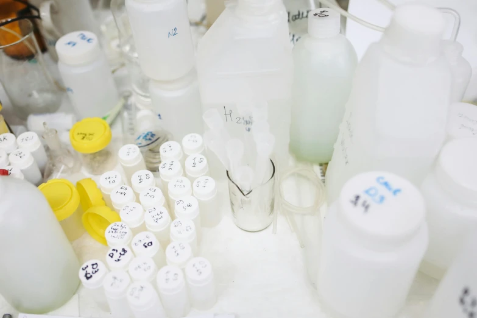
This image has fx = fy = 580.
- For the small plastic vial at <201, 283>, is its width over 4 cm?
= no
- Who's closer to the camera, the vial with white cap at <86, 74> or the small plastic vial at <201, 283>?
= small plastic vial
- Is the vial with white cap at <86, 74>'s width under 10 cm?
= yes
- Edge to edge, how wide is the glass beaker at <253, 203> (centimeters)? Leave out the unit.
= 5.0
